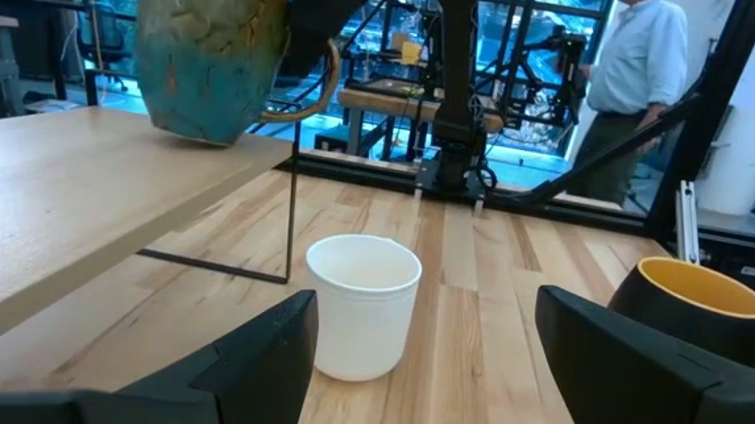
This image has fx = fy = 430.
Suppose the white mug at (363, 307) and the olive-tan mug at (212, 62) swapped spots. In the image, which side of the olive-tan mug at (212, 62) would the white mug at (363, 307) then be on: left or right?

left

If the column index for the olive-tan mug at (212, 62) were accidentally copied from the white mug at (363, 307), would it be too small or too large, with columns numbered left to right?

too large

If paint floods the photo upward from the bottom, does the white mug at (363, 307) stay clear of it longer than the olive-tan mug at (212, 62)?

no

